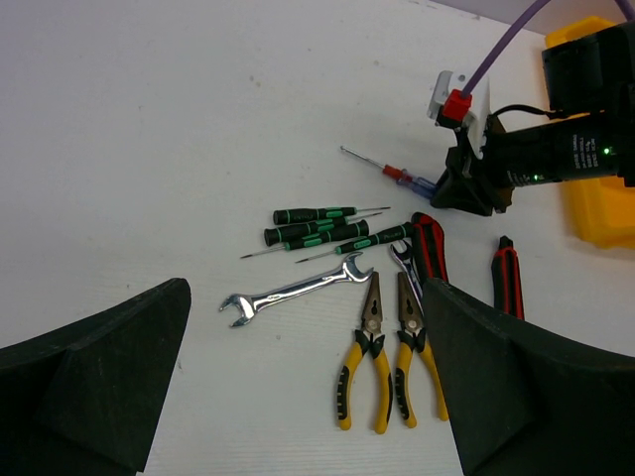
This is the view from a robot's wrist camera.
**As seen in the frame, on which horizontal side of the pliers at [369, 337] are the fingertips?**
left

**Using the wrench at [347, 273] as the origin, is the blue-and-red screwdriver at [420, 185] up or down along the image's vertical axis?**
up

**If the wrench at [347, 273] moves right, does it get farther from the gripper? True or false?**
True.

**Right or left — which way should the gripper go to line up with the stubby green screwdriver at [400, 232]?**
right

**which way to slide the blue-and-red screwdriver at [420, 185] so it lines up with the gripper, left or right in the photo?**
left

